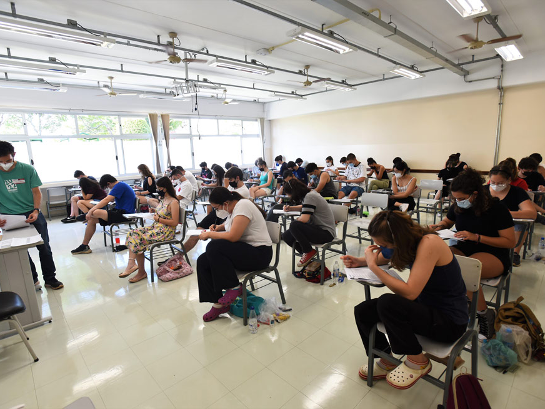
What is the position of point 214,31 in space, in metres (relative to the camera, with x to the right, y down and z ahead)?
(-0.88, -2.64, 4.48)

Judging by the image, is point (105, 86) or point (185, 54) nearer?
point (185, 54)

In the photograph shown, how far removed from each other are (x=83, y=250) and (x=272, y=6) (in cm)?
444

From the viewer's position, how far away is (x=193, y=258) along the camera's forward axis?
13.9 feet

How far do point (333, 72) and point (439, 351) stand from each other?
721 centimetres

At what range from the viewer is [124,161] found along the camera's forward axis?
29.4ft

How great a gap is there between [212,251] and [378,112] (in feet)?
25.8

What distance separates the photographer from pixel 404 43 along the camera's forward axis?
4331 mm

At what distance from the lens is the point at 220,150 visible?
11283 millimetres

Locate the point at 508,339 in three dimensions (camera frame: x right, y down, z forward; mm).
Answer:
(1611, 920, 2037)

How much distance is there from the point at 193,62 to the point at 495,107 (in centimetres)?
671

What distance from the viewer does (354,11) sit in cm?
329

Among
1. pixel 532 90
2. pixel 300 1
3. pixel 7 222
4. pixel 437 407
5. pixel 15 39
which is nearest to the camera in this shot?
pixel 437 407

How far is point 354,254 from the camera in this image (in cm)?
414

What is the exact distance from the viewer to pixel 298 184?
10.9ft

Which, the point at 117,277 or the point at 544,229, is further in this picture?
the point at 544,229

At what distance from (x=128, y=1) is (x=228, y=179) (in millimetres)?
2485

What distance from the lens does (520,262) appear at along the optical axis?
3.70 meters

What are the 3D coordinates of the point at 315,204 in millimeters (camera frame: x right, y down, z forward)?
(480, -3, 3269)

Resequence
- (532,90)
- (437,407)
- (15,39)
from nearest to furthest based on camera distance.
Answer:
1. (437,407)
2. (15,39)
3. (532,90)

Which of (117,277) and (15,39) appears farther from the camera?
(15,39)

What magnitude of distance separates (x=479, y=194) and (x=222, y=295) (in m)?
2.20

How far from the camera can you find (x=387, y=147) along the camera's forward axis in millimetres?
8638
